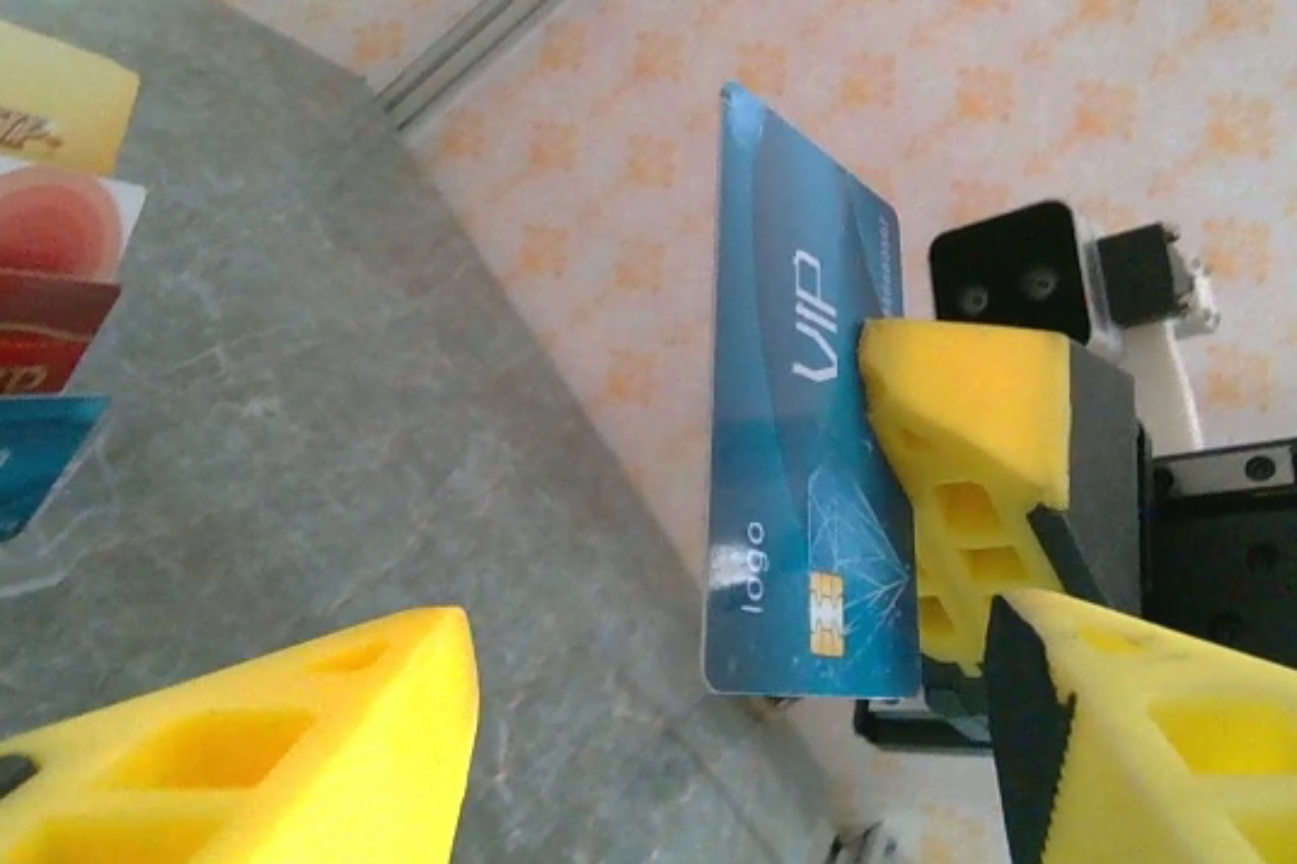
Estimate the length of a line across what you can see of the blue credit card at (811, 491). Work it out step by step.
Real span ≈ 8.3 cm
Opposite edges: (811, 143), (811, 693)
Span in the image = 693 - 143 = 550 px
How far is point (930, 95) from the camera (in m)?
0.767
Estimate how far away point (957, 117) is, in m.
0.758
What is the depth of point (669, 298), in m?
0.804
